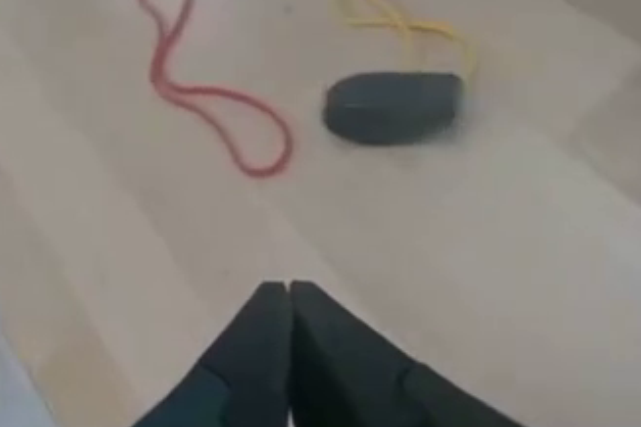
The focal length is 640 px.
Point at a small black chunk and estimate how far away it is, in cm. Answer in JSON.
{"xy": [387, 106], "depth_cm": 24.5}
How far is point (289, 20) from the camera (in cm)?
30.0
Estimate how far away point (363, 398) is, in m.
0.07
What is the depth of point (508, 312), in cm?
21.7
